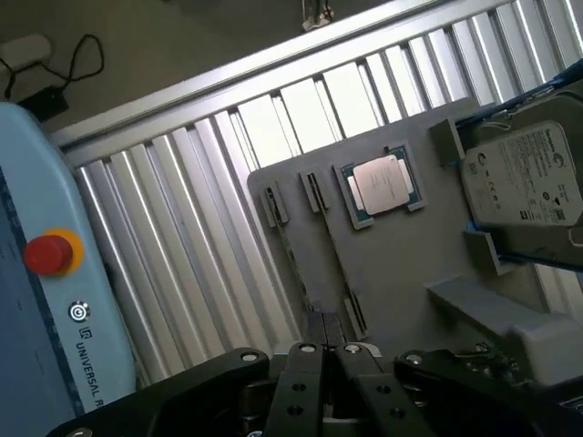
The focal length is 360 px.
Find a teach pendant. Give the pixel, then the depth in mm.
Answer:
(46,301), 283 mm

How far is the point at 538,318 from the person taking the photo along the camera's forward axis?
0.185 m

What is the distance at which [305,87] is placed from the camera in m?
0.313

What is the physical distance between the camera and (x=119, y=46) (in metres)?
1.148

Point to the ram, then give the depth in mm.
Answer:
[335,260], 310 mm

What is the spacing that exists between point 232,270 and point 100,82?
44.31 inches

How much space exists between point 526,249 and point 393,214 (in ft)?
0.332

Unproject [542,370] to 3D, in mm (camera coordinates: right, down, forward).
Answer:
(123, 72, 173)

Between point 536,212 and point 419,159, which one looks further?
point 419,159

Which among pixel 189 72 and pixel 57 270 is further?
pixel 189 72

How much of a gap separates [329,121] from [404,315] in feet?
0.596

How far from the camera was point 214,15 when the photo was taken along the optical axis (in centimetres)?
113.7

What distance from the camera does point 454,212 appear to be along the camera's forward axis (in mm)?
307

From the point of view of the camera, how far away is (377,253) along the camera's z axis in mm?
309

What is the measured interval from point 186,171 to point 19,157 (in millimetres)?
125

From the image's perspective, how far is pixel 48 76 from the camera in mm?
1160

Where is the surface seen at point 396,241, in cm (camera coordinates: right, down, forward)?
(9.1, 1.6, 30.8)

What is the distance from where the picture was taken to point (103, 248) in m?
0.320

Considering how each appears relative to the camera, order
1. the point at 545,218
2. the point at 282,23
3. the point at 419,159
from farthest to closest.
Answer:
1. the point at 282,23
2. the point at 419,159
3. the point at 545,218
